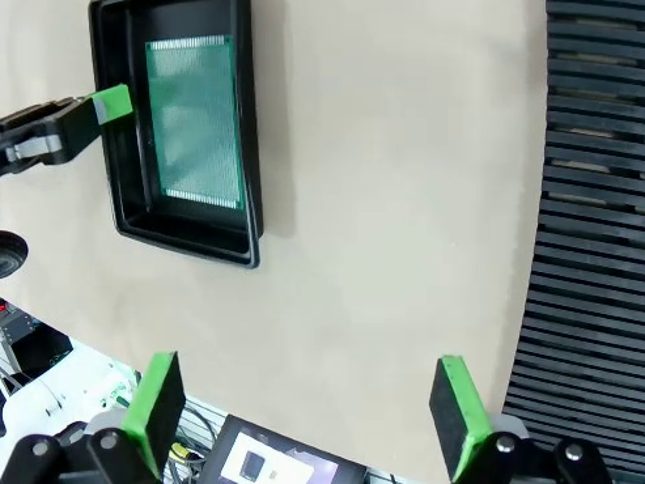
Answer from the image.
The camera sees pixel x=329, y=43 at a depth of 0.246 m.
The camera sees pixel x=537, y=21 at a depth of 0.188 m.
The camera sees pixel x=312, y=357 at a depth of 0.352 m.
The camera sees pixel x=124, y=63 at a depth of 0.316 m.
The camera sees pixel x=326, y=109 at a depth of 0.264 m.
The camera sees pixel x=288, y=229 at a depth of 0.313 m.
